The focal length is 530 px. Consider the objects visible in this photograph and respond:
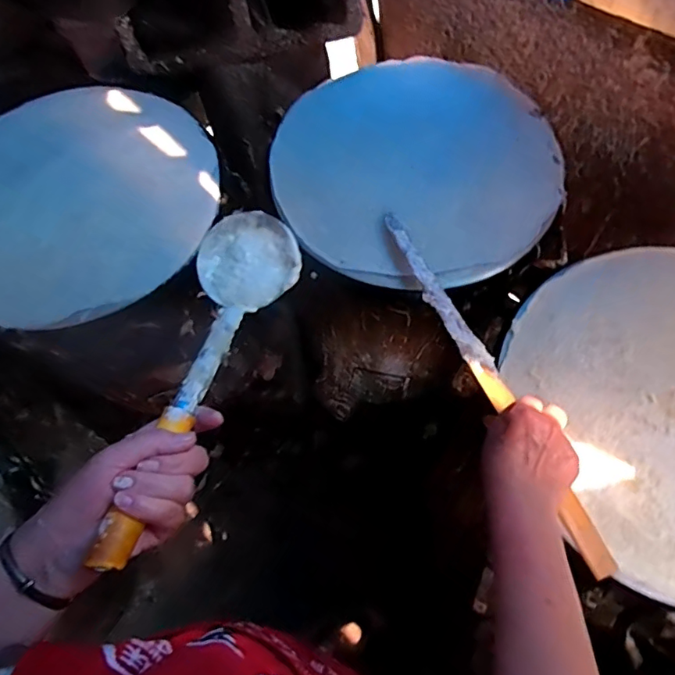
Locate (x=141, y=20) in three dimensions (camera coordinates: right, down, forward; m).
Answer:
(-0.310, -0.499, 0.835)

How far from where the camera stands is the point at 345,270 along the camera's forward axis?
2.131ft

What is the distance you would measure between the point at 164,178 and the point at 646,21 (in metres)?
0.702

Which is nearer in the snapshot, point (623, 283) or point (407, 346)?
point (623, 283)

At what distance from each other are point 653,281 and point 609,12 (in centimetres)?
44.2

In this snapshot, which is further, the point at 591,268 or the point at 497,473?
the point at 591,268

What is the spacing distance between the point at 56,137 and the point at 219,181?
0.243m

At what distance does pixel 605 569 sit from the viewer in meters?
0.458

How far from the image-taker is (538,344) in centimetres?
58.7

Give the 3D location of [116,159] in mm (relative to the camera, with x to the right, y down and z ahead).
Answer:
(-296, -238, 709)

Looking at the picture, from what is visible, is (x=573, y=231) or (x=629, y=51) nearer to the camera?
(x=629, y=51)

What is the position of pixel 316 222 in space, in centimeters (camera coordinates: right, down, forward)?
(-2.7, -14.7, 67.7)

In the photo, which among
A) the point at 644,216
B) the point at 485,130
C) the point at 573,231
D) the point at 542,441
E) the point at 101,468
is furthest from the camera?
the point at 573,231

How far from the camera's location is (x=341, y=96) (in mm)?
771

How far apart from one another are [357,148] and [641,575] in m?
0.601

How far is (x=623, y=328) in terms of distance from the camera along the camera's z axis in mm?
586

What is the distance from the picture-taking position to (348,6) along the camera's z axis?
842 mm

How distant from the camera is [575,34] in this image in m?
0.800

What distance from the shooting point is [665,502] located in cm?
51.4

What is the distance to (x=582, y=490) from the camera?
0.527 metres

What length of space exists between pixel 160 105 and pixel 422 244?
0.446 m

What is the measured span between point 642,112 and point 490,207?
34.3cm

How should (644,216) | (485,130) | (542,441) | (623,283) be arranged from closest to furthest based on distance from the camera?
(542,441) → (623,283) → (485,130) → (644,216)
